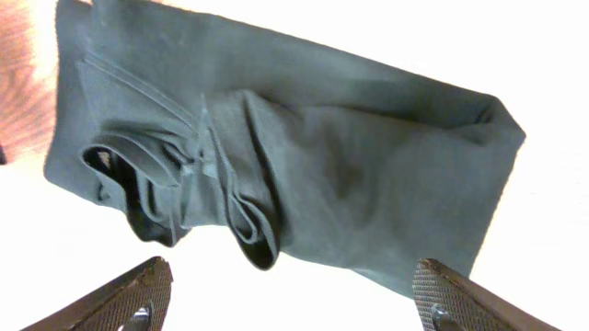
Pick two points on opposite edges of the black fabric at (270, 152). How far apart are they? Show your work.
Real size ≈ 15.5 cm
Edges: (245, 254), (299, 40)
Size in the image = sqrt((299 - 245)^2 + (254 - 40)^2) = 221 px
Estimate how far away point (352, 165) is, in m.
0.18
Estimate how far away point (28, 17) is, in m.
0.30
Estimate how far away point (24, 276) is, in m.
0.46
